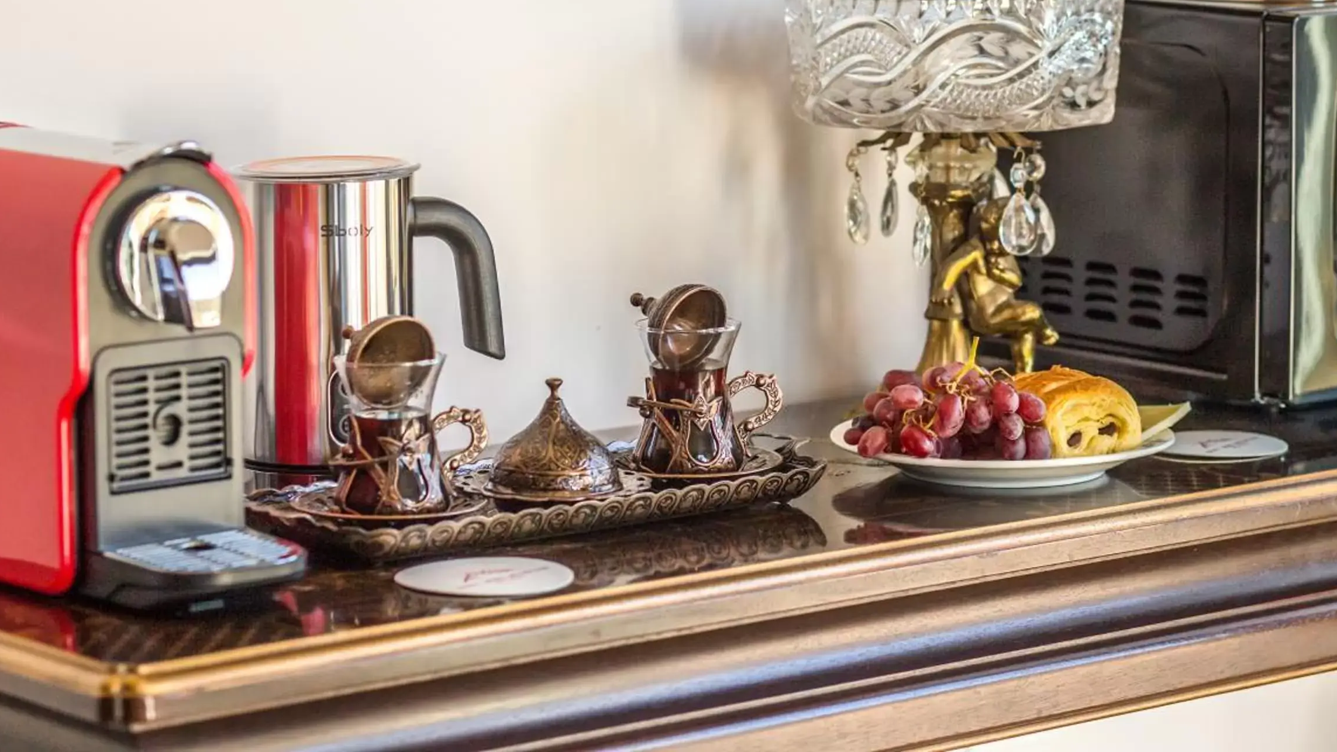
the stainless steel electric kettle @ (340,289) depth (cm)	218.5
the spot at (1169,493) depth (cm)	217.6
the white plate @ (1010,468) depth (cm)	216.1
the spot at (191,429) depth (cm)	196.1
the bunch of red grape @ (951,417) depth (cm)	217.0
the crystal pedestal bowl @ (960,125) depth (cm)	234.3
